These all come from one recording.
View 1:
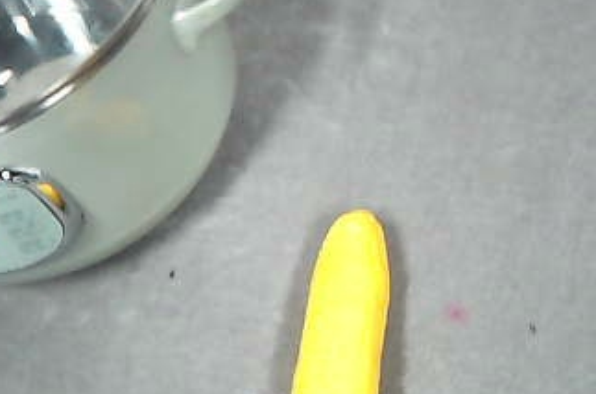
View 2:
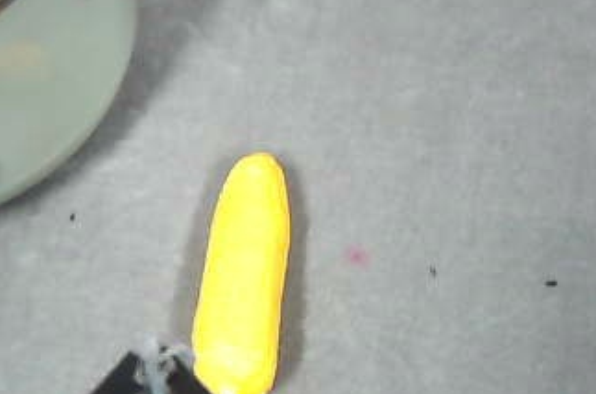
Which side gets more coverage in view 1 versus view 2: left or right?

left

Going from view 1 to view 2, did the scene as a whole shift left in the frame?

yes

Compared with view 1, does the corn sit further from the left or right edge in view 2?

right

